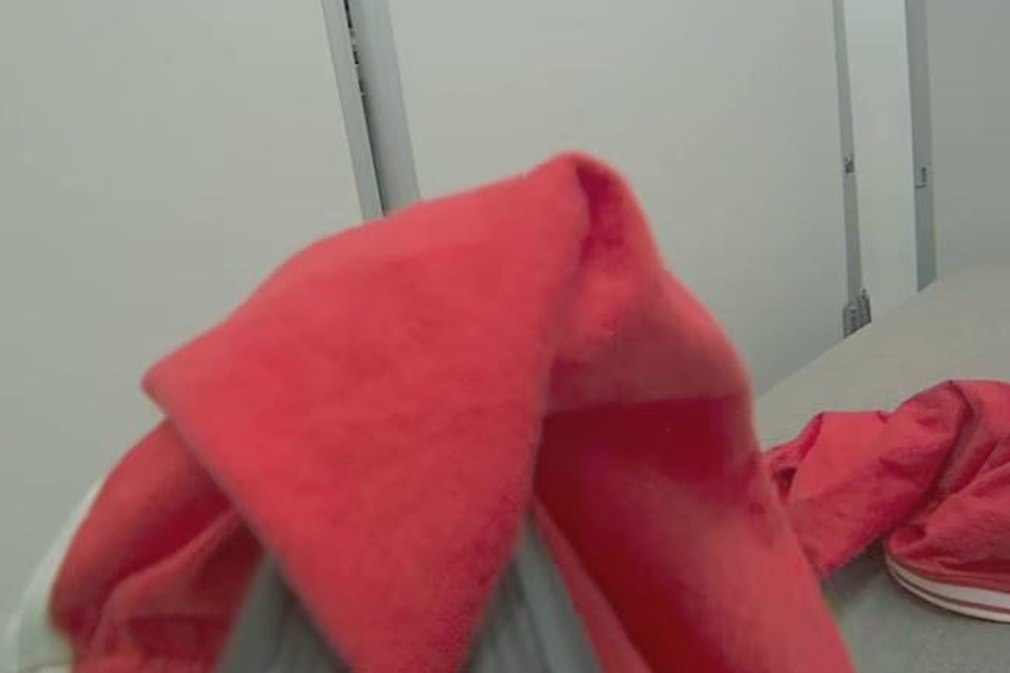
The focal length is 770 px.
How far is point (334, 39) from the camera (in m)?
0.731
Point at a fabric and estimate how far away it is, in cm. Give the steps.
Position in the image: (974, 472)
Edge pixels: (909, 590), (968, 380)
Span in the image = √((968 − 909)² + (590 − 380)²) = 218 px
Real span ≈ 13.2 cm
Distance from the camera = focal length × real span / span in the image = 770 × 13.2 / 218 = 46.6 cm
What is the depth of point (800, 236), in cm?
135.2
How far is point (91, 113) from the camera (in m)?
0.600
